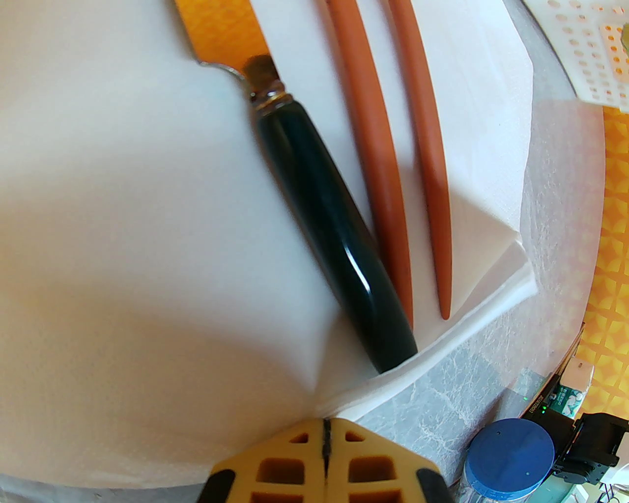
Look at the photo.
<question>What distance is the spot at [226, 422] from the camera at?
A) 10 millimeters B) 71 millimeters C) 37 millimeters D) 19 millimeters</question>
<answer>B) 71 millimeters</answer>
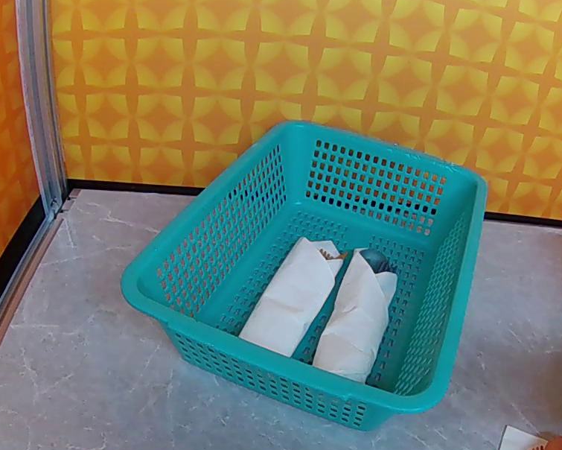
<question>What distance is the spot at [541, 92] from the camera at?
A) 1094 millimeters B) 576 millimeters</question>
<answer>B) 576 millimeters</answer>
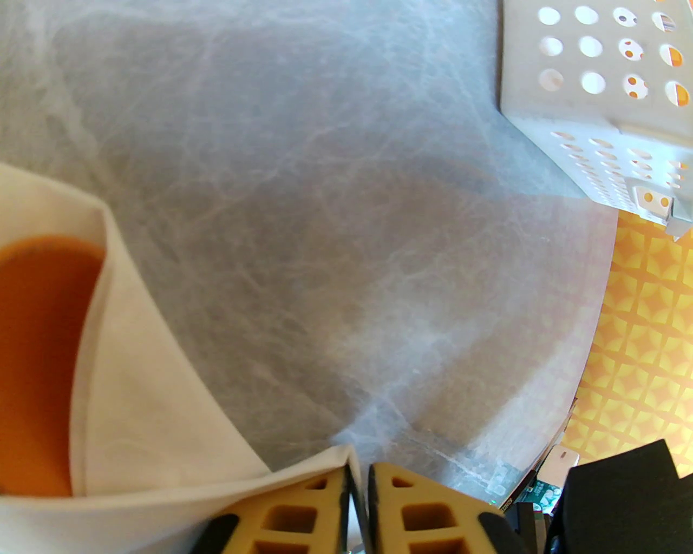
<question>What distance is the spot at [529, 394] from the camera at?
A) 245 millimeters B) 113 millimeters</question>
<answer>A) 245 millimeters</answer>
